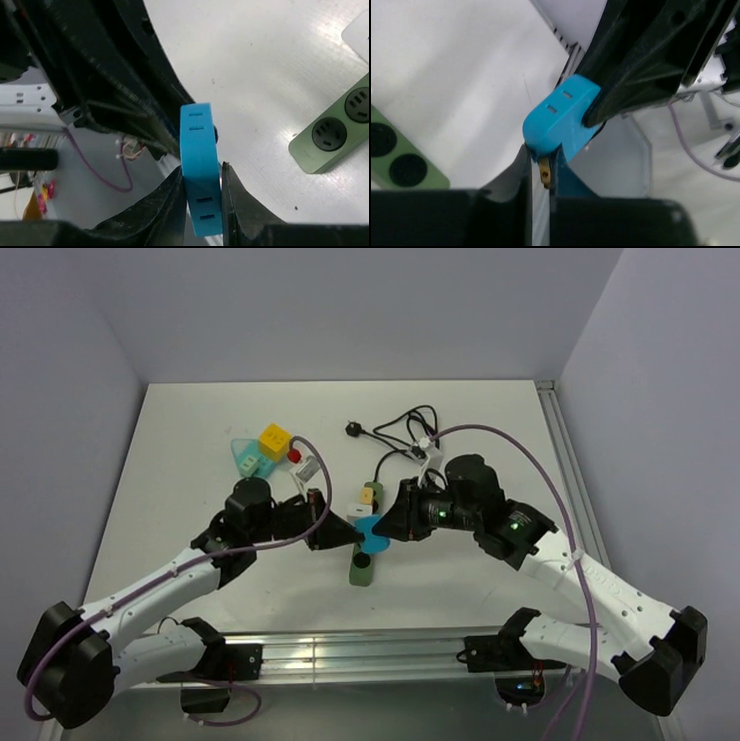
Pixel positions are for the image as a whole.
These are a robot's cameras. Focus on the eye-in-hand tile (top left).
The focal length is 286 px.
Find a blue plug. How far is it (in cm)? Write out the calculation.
Position in the image: (198, 139)
Opposite edges: (182, 172), (219, 169)
Size in the image = sqrt((219 - 182)^2 + (172 - 169)^2) = 37 px
True size ≈ 1.7 cm
Depth = focal length * true size / size in the image = 286 * 1.7 / 37 = 13.1 cm
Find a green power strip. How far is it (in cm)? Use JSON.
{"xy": [303, 150], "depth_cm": 32.1}
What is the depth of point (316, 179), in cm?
33.7
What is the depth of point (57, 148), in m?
0.834
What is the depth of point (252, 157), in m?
0.397
